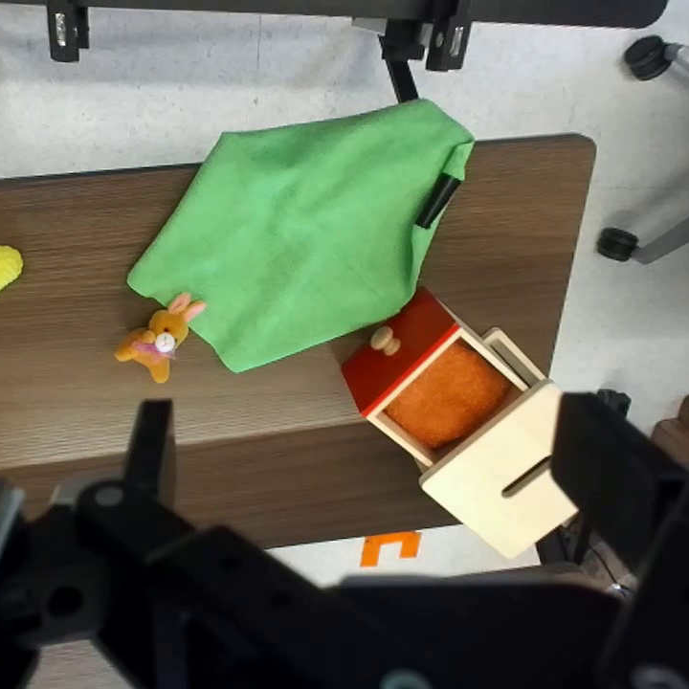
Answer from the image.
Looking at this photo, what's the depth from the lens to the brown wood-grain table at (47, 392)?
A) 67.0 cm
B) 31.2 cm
A
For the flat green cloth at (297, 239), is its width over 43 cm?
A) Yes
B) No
B
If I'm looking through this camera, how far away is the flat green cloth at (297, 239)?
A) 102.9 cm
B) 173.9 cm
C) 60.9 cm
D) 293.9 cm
C
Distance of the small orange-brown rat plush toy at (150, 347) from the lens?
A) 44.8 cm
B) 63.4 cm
B
